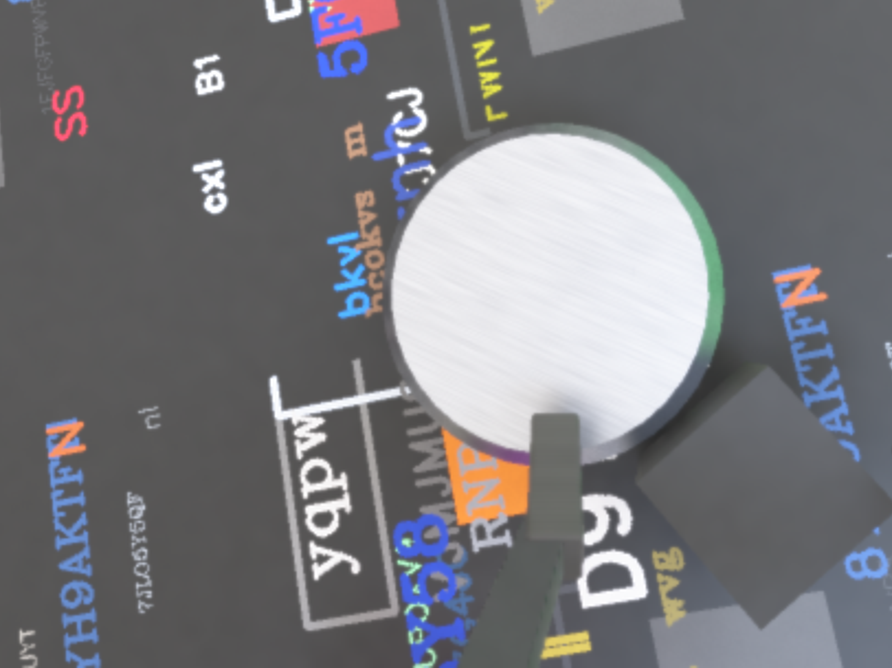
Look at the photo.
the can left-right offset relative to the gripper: left by 41mm
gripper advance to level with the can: 26mm
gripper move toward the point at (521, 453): left by 48mm, then down by 12mm, then forward by 5mm
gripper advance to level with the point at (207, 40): 115mm
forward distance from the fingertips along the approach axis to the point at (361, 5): 115mm
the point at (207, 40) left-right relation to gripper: left
